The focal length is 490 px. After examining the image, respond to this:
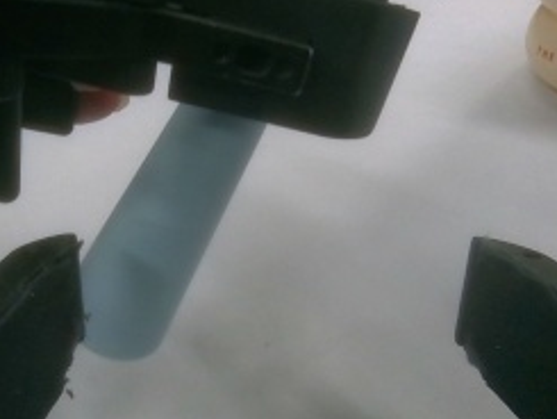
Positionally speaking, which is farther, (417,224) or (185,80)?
(417,224)

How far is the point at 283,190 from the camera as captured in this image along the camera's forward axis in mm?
232

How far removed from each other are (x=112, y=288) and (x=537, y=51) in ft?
0.722

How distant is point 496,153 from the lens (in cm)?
22.0

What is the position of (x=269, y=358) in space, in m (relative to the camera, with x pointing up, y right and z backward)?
(-0.050, -0.003, -0.163)

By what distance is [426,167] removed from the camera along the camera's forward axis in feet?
0.730

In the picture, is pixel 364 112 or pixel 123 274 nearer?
pixel 364 112

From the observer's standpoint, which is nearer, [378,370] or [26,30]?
[26,30]

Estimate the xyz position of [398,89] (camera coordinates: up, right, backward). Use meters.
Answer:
(0.064, 0.064, -0.279)

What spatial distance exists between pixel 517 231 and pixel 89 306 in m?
0.149

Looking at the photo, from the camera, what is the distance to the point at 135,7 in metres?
0.058

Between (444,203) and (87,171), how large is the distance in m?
0.198

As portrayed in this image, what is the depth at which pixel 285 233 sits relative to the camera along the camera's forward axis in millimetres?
209

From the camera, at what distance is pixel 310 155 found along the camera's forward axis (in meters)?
0.249

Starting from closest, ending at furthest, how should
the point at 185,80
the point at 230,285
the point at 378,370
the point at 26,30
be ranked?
the point at 26,30 → the point at 185,80 → the point at 378,370 → the point at 230,285

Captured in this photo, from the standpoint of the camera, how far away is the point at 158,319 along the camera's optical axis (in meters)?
0.118

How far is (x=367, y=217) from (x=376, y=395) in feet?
0.257

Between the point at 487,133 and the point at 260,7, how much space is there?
19.5cm

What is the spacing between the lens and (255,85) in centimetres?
7.7

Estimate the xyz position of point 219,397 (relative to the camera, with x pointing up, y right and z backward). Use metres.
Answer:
(-0.060, -0.019, -0.155)

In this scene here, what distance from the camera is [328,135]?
7.4cm

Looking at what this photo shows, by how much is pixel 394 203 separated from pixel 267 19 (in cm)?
15.5

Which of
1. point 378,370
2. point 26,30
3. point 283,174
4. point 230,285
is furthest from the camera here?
point 283,174
